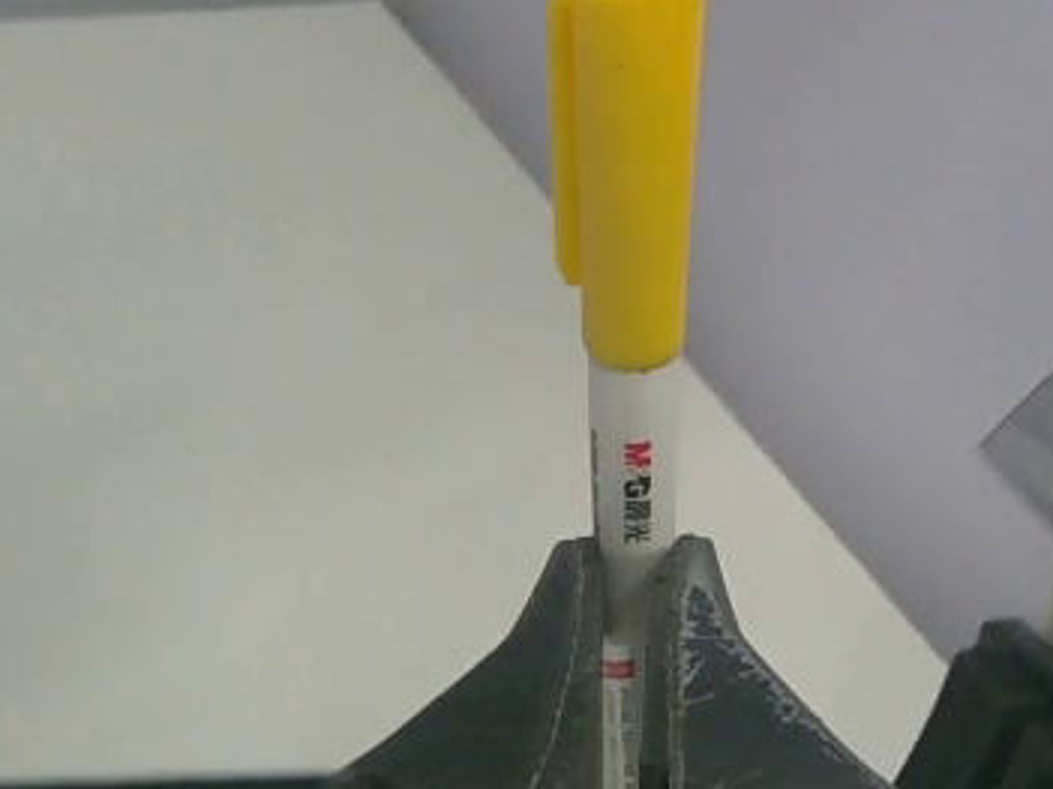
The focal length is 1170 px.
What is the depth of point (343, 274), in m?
0.61
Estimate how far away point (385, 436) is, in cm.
56.4
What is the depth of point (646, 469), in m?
0.13
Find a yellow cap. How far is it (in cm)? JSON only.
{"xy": [625, 25], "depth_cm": 10.5}
